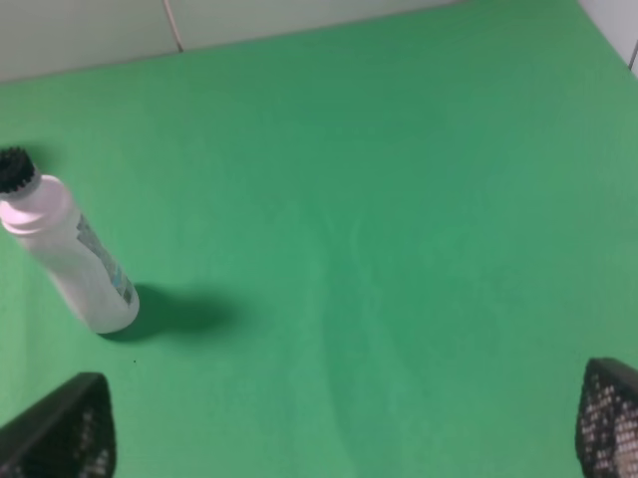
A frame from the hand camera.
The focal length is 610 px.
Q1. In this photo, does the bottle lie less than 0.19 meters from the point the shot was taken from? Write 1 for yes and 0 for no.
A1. 0

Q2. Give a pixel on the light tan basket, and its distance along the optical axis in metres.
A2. I can't see the light tan basket here.

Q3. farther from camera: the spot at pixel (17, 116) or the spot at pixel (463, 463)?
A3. the spot at pixel (17, 116)

